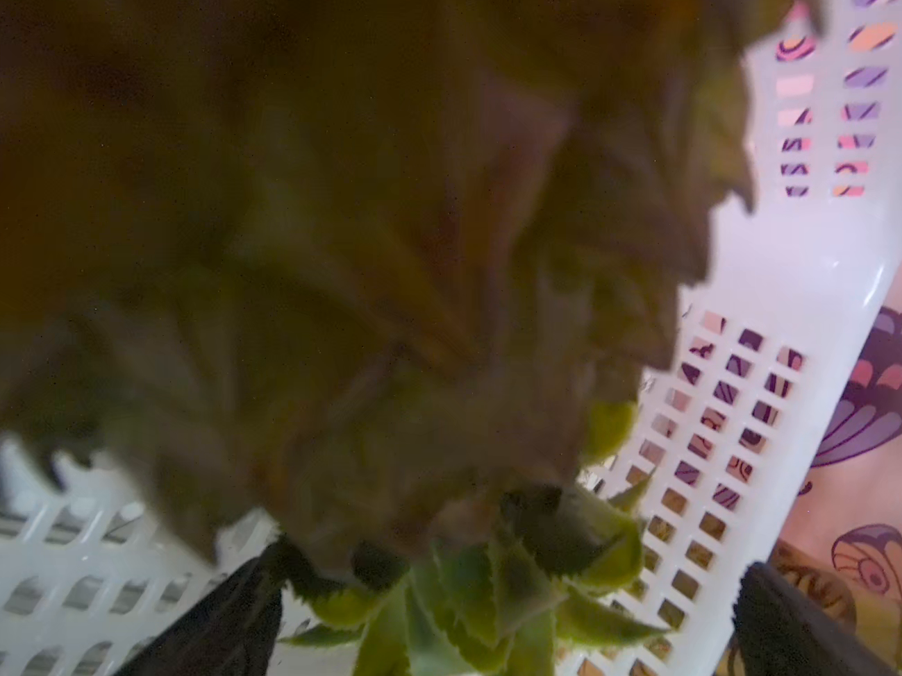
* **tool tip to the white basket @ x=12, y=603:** 10.5 cm.
